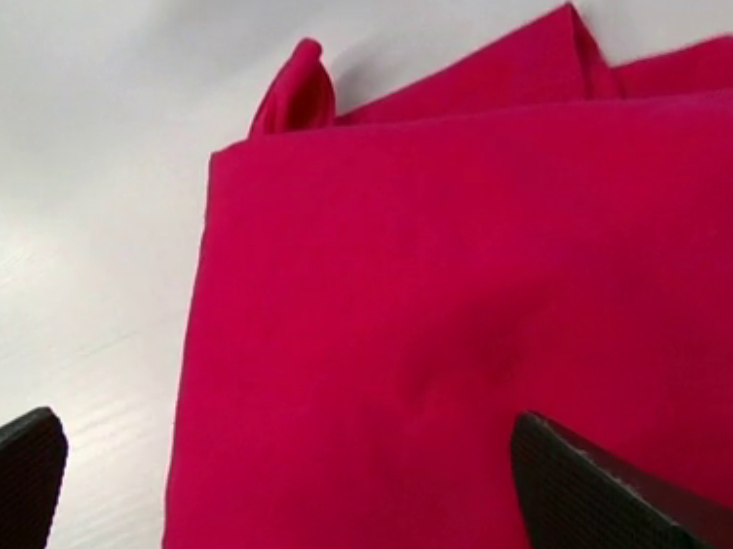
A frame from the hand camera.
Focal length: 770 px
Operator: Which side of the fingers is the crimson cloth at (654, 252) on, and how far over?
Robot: 3.5 inches to the right
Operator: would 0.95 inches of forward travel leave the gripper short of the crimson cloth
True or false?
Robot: true
